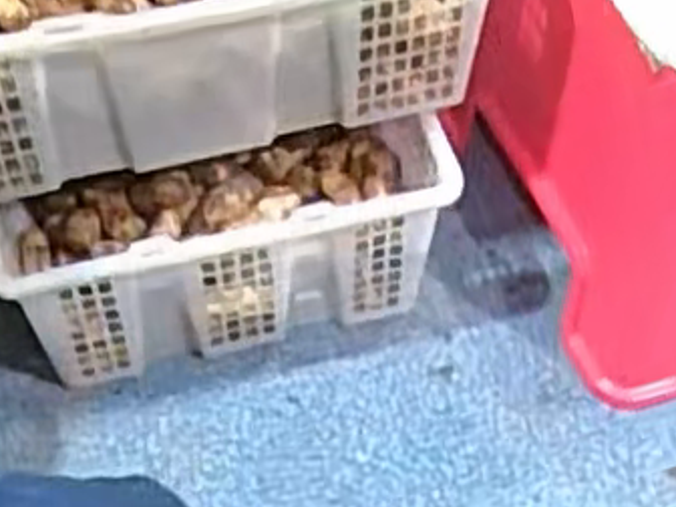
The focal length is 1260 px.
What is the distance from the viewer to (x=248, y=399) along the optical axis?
97.6 centimetres

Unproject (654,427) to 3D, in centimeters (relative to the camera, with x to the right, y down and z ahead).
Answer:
(24.0, 13.2, 96.4)

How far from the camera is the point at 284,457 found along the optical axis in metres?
0.95

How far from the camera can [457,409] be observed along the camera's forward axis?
0.98m

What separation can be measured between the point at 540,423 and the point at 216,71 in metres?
0.37

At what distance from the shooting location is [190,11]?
31.55 inches

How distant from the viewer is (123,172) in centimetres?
95.1

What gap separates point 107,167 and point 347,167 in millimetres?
208

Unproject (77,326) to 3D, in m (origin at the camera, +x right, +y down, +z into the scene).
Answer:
(-0.191, 0.054, 0.918)

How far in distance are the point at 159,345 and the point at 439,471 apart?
233 millimetres

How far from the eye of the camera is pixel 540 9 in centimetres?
95.7

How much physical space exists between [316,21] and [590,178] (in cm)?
24.1

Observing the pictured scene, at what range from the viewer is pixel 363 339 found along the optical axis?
1028 millimetres

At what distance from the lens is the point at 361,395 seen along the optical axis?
38.69 inches

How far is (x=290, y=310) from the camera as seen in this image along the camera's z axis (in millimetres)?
991

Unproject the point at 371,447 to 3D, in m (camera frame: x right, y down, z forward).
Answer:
(0.025, 0.146, 0.954)

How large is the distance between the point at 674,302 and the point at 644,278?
0.094 ft
